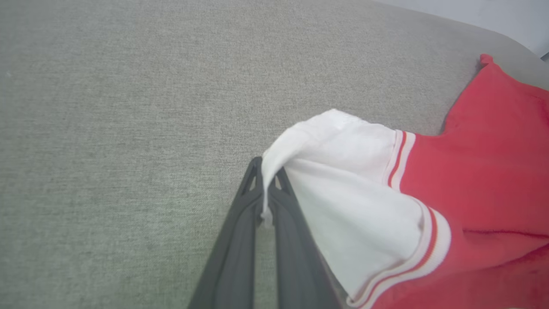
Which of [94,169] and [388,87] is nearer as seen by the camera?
[94,169]

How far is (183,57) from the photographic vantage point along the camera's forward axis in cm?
18.8

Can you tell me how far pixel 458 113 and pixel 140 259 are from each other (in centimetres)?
31.1

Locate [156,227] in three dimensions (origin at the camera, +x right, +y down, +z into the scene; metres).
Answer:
(-0.070, 0.047, 0.123)

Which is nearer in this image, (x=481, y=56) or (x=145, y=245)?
(x=145, y=245)

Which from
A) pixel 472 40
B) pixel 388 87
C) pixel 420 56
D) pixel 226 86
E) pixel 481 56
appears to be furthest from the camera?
pixel 472 40

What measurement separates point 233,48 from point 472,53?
0.369 metres

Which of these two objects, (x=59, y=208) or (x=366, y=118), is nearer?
(x=59, y=208)

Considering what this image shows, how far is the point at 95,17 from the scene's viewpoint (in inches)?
7.87

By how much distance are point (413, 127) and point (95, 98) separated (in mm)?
273

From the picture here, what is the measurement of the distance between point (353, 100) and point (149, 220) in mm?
191

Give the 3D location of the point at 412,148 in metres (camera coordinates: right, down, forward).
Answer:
(0.122, 0.000, 0.182)

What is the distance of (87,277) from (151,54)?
172 mm

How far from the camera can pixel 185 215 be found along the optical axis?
0.422 feet

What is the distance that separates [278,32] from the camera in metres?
0.234

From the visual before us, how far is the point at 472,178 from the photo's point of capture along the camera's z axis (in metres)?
0.181

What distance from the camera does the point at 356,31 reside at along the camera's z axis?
0.879 feet

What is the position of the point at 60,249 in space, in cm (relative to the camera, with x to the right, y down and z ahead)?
(-11.8, 5.6, 10.8)

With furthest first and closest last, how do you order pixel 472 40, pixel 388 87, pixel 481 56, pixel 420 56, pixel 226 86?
pixel 472 40 → pixel 481 56 → pixel 420 56 → pixel 388 87 → pixel 226 86

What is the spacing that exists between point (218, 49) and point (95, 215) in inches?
6.54

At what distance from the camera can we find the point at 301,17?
26.2cm

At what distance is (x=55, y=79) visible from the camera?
0.508 ft

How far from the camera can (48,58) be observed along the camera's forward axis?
16.4 cm
